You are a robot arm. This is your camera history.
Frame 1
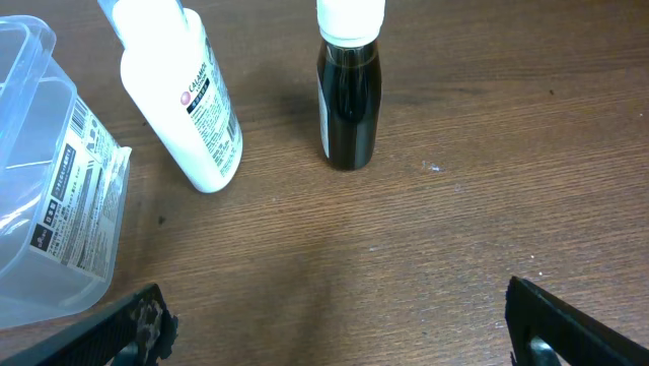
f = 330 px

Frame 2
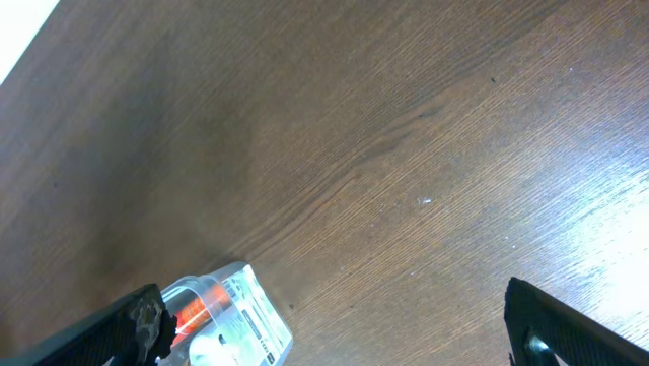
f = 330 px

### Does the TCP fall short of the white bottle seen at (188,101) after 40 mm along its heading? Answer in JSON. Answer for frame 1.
{"value": true}

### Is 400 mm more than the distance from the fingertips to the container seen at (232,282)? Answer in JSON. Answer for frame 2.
{"value": true}

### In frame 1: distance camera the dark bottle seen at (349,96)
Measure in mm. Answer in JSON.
{"value_mm": 171}

